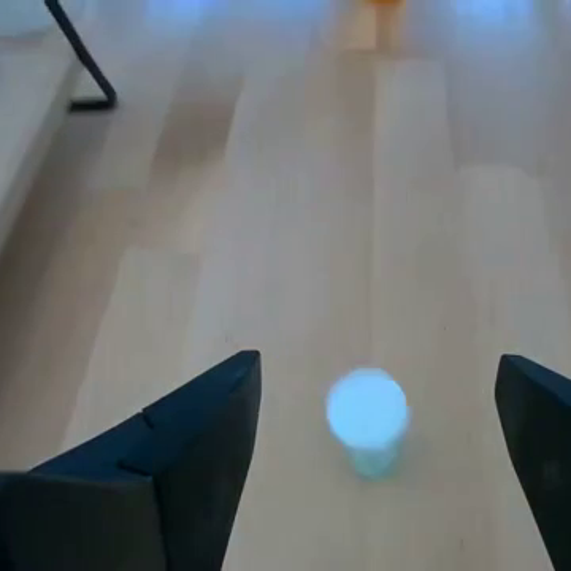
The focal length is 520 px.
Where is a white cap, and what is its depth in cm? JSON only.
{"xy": [367, 402], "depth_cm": 16.6}
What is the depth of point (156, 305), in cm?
26.7
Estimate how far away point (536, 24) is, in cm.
35.8
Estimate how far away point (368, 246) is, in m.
0.274
